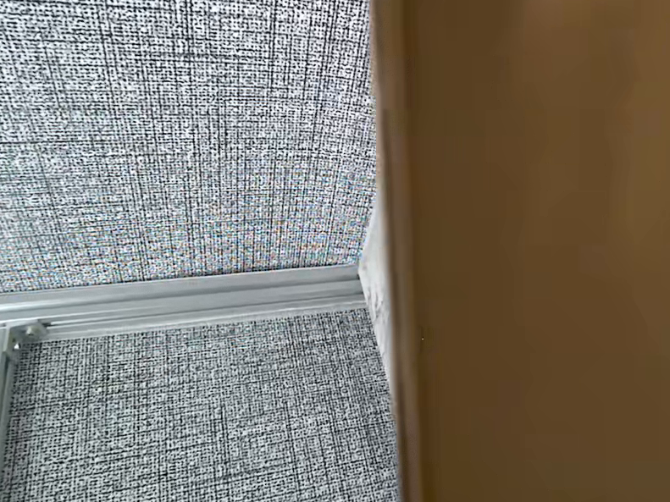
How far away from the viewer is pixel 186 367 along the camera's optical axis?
67.1 cm

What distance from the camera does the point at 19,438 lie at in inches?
23.90

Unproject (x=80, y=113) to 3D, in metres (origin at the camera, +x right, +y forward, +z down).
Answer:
(-0.212, 0.525, -0.111)

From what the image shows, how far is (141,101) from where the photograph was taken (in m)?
0.527

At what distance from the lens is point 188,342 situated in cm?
68.9

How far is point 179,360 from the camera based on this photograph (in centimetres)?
67.6

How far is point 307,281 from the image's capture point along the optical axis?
72.6cm

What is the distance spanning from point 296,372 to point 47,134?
339mm

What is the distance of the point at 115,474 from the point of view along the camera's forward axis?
59.4cm

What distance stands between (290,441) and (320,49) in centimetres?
38.0

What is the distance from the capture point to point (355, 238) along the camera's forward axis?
0.700 metres

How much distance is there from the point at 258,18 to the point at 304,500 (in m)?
0.434

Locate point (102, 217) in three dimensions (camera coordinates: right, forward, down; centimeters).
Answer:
(-22.7, 61.2, -3.1)

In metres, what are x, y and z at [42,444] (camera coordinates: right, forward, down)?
(-0.280, 0.606, 0.179)

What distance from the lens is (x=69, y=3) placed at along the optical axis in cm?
45.7
